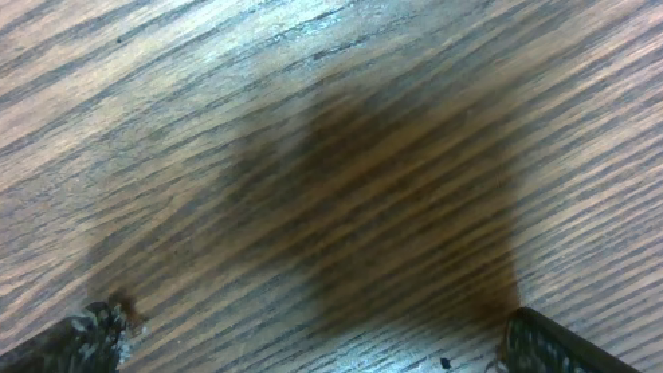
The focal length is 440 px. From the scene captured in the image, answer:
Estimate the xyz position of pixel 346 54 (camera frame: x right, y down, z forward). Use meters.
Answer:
(0.003, -0.027, 0.089)

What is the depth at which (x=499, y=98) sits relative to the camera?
0.090 metres

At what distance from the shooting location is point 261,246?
98mm

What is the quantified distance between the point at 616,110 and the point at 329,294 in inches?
2.83

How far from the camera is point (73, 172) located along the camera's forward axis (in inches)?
3.74

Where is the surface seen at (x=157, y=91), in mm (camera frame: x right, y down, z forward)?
(-37, -20, 91)

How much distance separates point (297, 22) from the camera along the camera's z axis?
8.8 centimetres

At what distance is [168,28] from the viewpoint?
0.088 m

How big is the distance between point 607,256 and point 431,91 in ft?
0.174

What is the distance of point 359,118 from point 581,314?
0.067m

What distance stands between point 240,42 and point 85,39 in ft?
0.109

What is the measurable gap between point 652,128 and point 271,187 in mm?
80

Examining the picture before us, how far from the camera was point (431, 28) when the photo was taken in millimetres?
87

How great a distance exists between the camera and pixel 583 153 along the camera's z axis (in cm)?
9.2

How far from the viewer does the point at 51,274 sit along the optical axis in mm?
100

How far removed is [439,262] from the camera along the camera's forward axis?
97mm

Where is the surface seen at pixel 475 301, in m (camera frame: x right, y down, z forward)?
(0.032, 0.026, 0.099)
